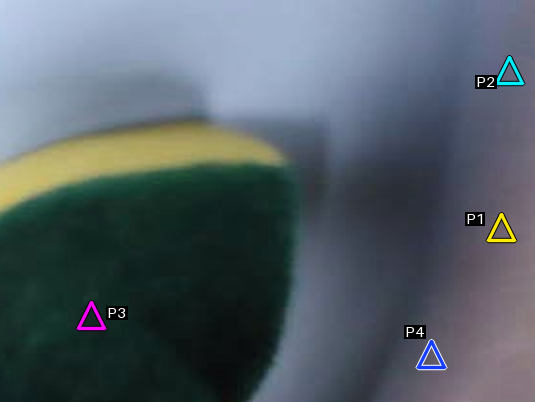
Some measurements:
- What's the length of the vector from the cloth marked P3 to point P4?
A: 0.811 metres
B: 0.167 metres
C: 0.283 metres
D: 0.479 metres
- B
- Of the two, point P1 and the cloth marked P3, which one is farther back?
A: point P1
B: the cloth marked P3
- A
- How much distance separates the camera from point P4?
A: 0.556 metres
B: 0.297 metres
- B
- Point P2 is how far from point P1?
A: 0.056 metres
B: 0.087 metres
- A
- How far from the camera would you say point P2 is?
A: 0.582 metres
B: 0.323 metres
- B
